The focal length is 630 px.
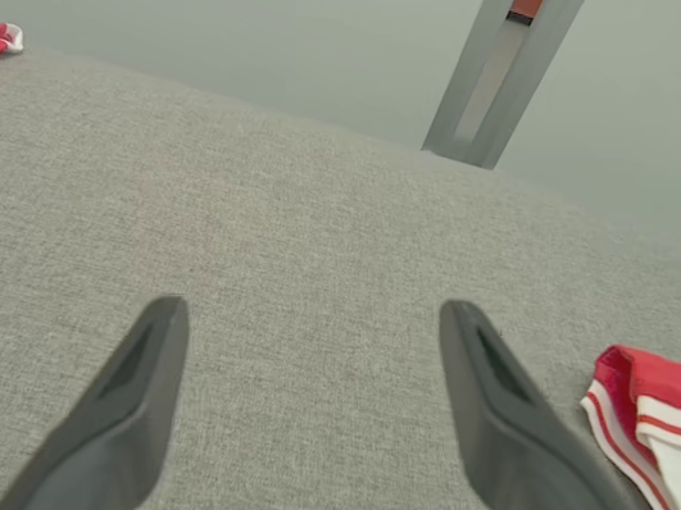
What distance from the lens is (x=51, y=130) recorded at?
329 millimetres

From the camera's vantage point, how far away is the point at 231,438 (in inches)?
8.36

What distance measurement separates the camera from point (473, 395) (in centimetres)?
8.5

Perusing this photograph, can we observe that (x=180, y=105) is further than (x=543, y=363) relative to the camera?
Yes

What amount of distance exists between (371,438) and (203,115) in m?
0.253

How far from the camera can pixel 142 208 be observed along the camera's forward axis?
29.4 centimetres

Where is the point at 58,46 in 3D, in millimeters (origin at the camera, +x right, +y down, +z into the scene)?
(-319, -237, 693)

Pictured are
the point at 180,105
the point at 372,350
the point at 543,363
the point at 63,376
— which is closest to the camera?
the point at 63,376

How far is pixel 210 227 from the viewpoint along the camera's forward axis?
11.75 inches

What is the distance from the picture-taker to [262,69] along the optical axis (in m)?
0.720

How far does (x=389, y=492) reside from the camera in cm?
21.6

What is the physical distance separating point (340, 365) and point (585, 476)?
0.608ft

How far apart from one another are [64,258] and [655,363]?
25.3 cm

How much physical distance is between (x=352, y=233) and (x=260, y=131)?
116 mm

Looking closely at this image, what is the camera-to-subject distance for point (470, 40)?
28.00 inches

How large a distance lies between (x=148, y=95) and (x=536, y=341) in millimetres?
283

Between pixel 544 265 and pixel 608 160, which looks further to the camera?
pixel 608 160

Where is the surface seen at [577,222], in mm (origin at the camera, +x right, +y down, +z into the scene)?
(161, -22, 441)

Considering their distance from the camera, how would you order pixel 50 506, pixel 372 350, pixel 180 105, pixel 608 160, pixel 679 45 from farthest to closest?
pixel 608 160
pixel 679 45
pixel 180 105
pixel 372 350
pixel 50 506

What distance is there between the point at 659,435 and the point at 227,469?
167mm

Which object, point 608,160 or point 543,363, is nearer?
point 543,363

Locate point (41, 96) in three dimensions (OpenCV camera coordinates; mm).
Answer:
(-176, -94, 359)

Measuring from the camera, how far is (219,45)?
2.304 feet
